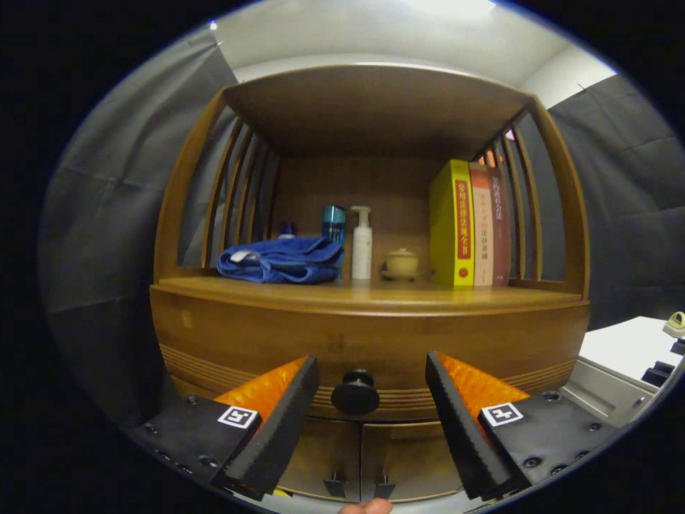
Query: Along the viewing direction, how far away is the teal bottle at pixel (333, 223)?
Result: Around 20.9 inches.
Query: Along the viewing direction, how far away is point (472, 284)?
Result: Around 14.4 inches.
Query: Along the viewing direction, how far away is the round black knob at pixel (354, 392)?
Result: Around 5.7 inches.
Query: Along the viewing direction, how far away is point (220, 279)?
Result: Around 13.1 inches.
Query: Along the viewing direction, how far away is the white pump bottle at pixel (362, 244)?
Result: Around 21.0 inches.
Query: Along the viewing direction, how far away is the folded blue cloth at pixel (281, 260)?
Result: Around 12.8 inches.
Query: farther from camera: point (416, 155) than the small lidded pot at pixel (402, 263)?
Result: Yes.
